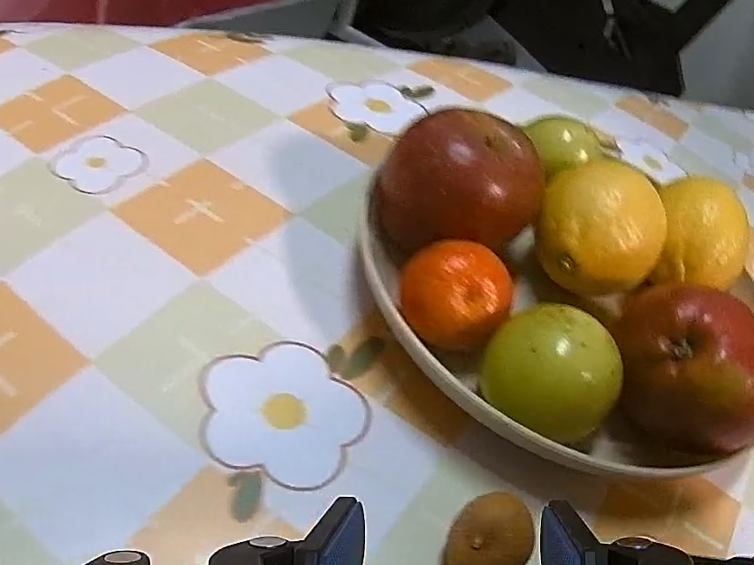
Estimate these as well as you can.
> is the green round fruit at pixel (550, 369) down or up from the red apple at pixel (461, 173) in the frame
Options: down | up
down
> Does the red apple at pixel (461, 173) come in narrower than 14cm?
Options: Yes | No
Yes
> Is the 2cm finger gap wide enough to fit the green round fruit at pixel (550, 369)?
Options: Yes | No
No
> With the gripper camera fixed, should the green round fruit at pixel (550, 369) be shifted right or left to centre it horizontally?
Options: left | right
left
